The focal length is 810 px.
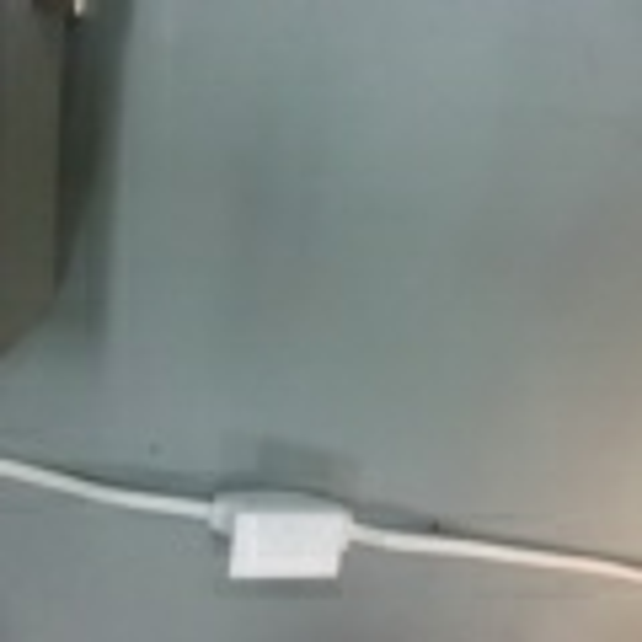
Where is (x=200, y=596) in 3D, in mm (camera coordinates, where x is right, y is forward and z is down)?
(-65, 361, 111)

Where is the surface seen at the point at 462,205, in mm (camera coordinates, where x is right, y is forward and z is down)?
(43, 305, -53)

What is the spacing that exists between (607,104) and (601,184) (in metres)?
0.03

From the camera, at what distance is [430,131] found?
0.30m

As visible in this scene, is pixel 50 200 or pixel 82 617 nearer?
pixel 50 200

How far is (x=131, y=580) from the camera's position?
35.8 cm

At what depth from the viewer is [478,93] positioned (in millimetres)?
293

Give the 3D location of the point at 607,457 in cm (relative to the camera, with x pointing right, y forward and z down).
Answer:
(10.8, 34.0, 4.6)

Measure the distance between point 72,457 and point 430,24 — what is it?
8.60 inches

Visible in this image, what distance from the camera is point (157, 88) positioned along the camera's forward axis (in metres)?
0.29

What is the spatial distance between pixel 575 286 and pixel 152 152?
16.7cm

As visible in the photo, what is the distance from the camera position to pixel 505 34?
28.8cm

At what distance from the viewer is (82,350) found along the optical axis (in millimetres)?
320

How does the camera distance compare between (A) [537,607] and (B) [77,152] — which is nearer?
(B) [77,152]

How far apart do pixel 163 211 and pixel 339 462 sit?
0.12 meters

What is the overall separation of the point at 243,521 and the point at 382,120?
161 mm

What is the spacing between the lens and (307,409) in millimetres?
330

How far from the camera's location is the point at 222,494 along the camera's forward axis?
1.113ft

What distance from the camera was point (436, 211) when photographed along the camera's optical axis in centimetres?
30.5

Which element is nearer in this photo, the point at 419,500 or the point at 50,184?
the point at 50,184

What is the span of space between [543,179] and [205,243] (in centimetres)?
12.8
